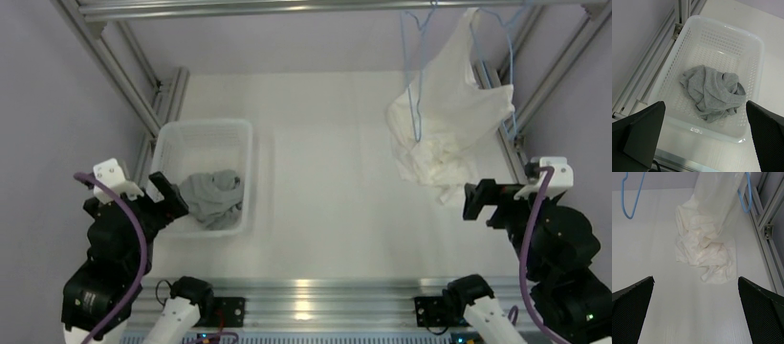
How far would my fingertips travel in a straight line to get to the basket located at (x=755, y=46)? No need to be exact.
390 millimetres

